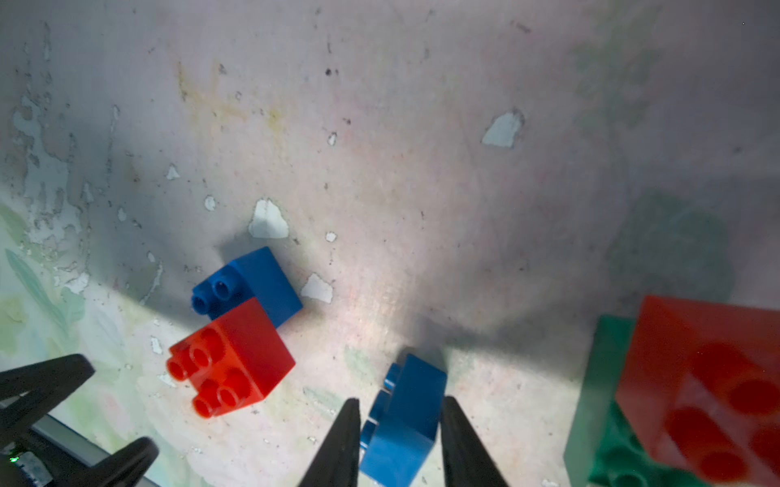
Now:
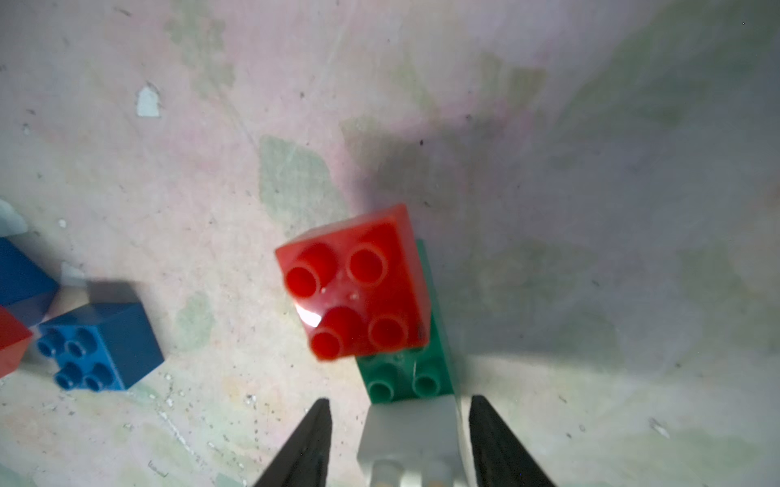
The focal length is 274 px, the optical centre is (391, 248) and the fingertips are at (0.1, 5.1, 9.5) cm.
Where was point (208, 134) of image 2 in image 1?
[569, 176]
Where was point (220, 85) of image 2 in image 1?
[617, 123]
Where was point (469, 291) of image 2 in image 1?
out of view
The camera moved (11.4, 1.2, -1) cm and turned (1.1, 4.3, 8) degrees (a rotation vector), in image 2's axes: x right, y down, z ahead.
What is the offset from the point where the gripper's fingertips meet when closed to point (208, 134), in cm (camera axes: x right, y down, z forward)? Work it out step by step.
In image 1: (569, 176)
Lens distortion: small
With the camera's turn undone = (569, 176) rotated by (-1.1, -4.3, -8) degrees = (530, 163)
Shift in x = 530 - 208 = 322 px
Pixels from centre = 530 - 391 = 139 px
Depth = (focal length * move right - pixels from centre * move ahead) / shift = (274 * 11.4 - 139 * (-1)) / 322 = (3123.6 - (-139)) / 322 = 3262.6 / 322 = 10.1 cm
Right of the camera ~ -6.8 cm
Down from the camera ~ -3.9 cm
Offset = (right, down, depth) - fingertips = (-6.8, -3.9, 10.1) - (0.1, 5.1, 9.5) = (-6.9, -9.0, 0.6) cm
Between the fingers? no
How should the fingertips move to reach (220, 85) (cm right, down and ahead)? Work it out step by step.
In image 1: (617, 123)
Lens distortion: small
With the camera's turn undone = (617, 123) rotated by (-1.1, -4.3, -8) degrees = (565, 109)
Shift in x = 565 - 220 = 345 px
Pixels from centre = 565 - 391 = 174 px
Depth = (focal length * move right - pixels from centre * move ahead) / shift = (274 * 11.4 - 174 * (-1)) / 345 = (3123.6 - (-174)) / 345 = 3297.6 / 345 = 9.6 cm
Right of the camera ~ -6.0 cm
Down from the camera ~ -5.3 cm
Offset = (right, down, depth) - fingertips = (-6.0, -5.3, 9.6) - (0.1, 5.1, 9.5) = (-6.1, -10.4, 0.1) cm
Between the fingers? no
